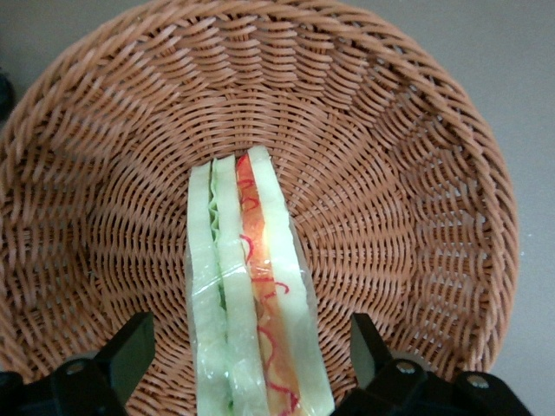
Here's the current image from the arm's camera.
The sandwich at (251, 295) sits 3 cm from the gripper's fingertips.
